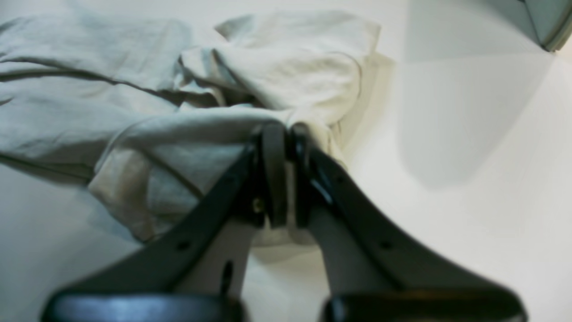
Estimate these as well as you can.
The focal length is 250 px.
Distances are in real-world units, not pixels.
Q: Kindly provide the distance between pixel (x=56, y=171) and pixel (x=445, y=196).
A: 32.4 centimeters
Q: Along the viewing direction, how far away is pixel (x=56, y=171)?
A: 20.1 centimeters
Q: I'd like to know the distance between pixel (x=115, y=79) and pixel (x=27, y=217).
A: 13.4 centimeters
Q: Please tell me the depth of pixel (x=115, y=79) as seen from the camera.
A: 22.2 centimeters
